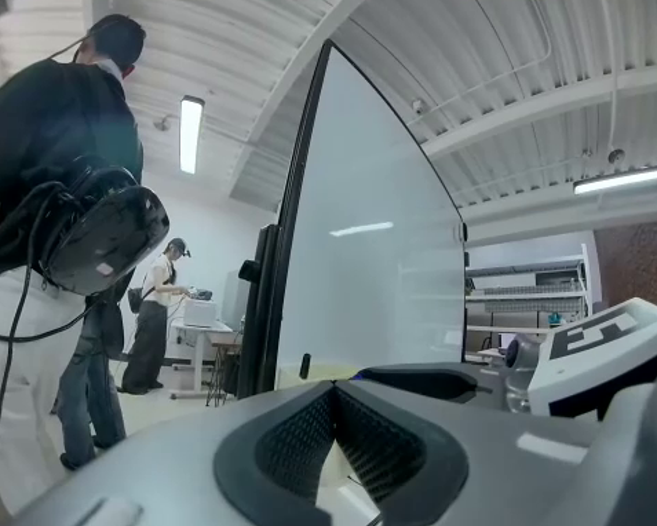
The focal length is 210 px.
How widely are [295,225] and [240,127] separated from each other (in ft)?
8.225

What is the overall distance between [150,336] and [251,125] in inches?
95.58

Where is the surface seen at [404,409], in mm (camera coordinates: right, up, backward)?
(31, -59, -69)

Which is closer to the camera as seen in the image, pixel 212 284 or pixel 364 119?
pixel 364 119

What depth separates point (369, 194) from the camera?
1.380ft

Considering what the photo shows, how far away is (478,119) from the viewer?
5.079 feet

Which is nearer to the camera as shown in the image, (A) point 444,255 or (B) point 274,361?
(B) point 274,361

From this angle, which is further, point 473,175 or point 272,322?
point 473,175

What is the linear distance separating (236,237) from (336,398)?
11.508 ft

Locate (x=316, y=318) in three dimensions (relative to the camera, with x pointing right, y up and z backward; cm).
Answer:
(-1.7, -7.8, -28.2)

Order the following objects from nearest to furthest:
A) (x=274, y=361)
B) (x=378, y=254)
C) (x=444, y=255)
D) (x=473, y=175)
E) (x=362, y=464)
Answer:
(x=362, y=464), (x=274, y=361), (x=378, y=254), (x=444, y=255), (x=473, y=175)

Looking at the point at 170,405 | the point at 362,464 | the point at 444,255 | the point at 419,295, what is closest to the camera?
the point at 362,464

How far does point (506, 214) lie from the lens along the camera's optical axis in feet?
8.593

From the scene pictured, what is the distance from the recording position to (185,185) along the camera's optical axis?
2746mm

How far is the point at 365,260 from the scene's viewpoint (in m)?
0.383

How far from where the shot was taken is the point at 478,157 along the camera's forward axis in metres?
2.051

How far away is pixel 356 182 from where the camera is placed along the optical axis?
39.1 cm

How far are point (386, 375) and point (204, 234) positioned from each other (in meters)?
3.392

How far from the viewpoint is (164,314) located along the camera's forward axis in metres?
1.720

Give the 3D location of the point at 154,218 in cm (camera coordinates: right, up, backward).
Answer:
(-38.1, 10.7, -38.0)

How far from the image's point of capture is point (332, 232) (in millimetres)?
326

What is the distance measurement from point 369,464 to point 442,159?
289.3cm

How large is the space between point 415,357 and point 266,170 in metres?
3.025
